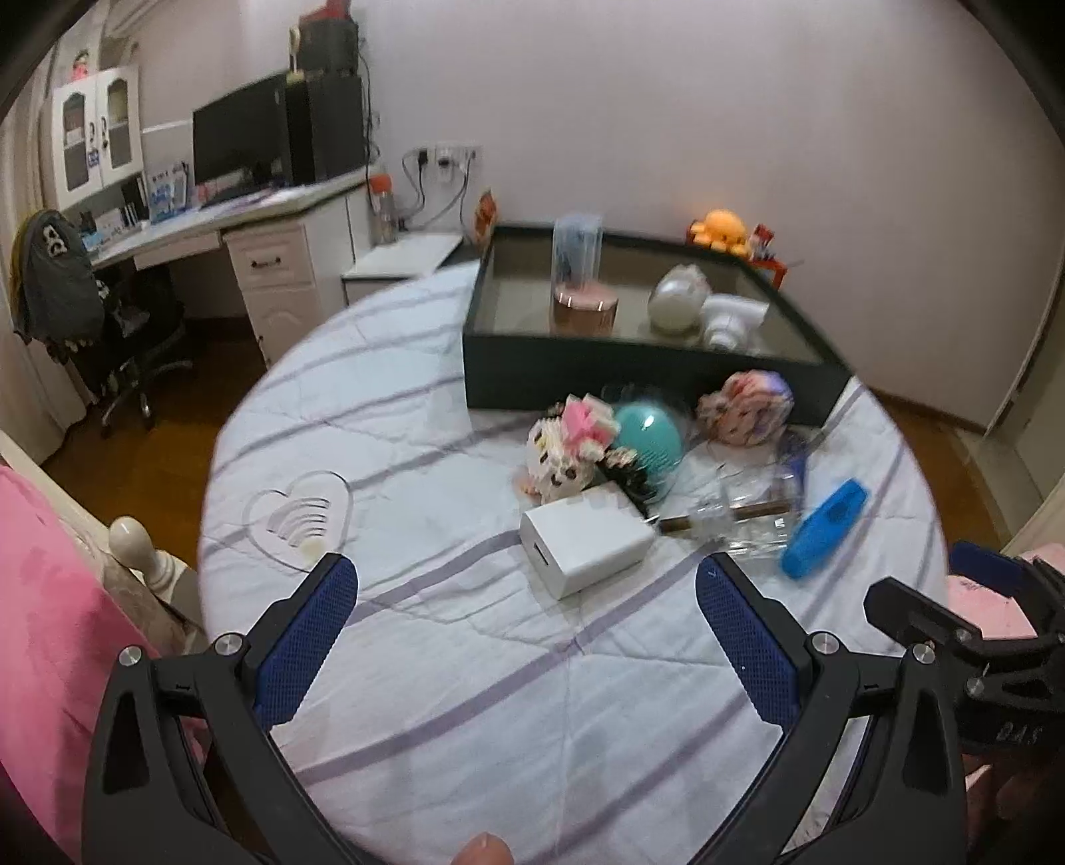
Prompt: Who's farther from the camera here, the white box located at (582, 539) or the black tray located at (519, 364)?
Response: The black tray is more distant.

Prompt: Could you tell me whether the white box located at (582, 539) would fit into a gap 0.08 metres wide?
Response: Yes.

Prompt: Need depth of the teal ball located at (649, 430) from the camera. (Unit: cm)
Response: Depth: 21.1 centimetres.

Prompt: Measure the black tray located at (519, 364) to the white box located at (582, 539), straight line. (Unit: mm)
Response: Looks like 108 millimetres.

